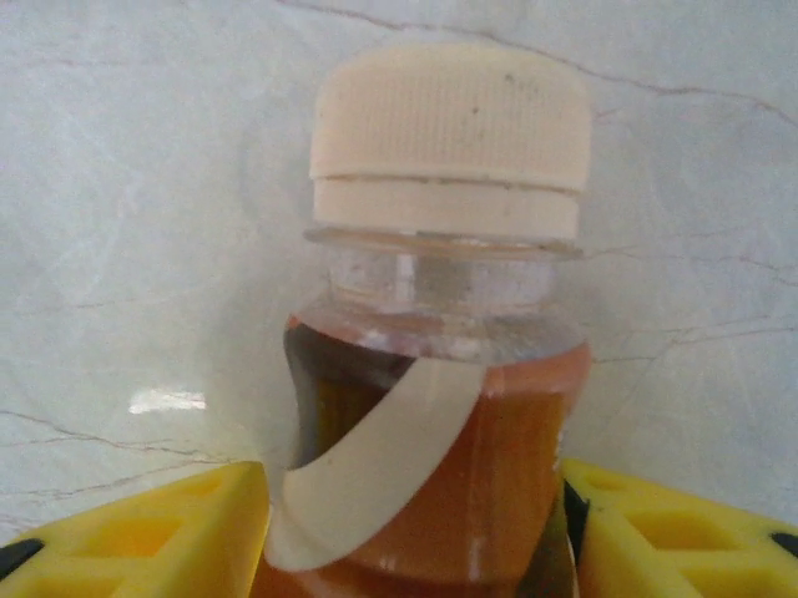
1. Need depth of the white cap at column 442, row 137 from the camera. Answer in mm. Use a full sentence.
The white cap at column 442, row 137 lies at roughly 60 millimetres from the camera.
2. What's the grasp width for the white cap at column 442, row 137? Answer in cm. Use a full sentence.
The white cap at column 442, row 137 is roughly 2.5 centimetres across.
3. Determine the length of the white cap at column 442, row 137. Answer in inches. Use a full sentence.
In real life, the white cap at column 442, row 137 is about 1.5 inches long.
